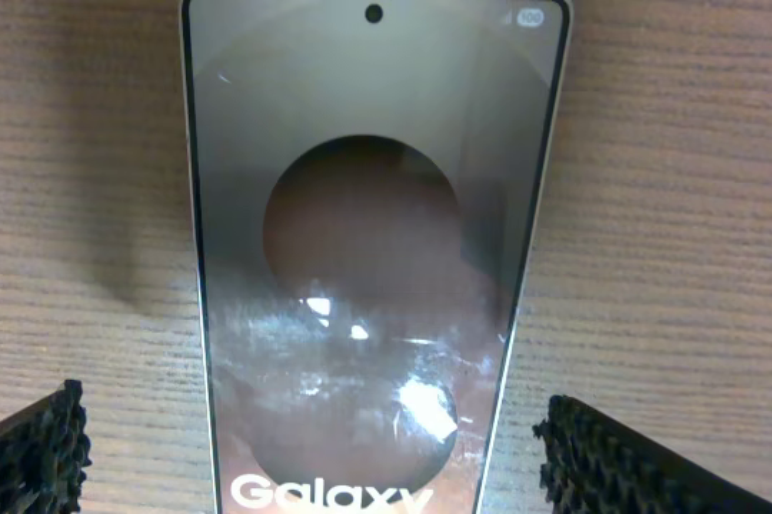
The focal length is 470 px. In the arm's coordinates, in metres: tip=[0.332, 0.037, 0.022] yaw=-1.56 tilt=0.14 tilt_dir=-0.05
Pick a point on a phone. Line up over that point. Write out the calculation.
Phone: at (372, 104)
Going straight down, the gripper lands at: (322, 361)
Gap right in the image ≈ 0.010 m
Gap up in the image ≈ 0.062 m
Image right, in the arm's axes = (cos(yaw), sin(yaw)) = (cos(-1.56), sin(-1.56)) = (0.011, -1.000)
Image up, in the arm's axes = (-sin(yaw), cos(yaw)) = (1.000, 0.011)
Move = gap right × image right + gap up × image up = 0.010 × (0.011, -1.000) + 0.062 × (1.000, 0.011) = (0.062, -0.009) m
Goal = tip + move = (0.332, 0.037) + (0.062, -0.009) = (0.394, 0.028) m
Length of the move = √(0.062² + (-0.009)²) = 0.063 m
Lined up to begin with (within 0.02 m)? 0.063 ≥ 0.02, so no
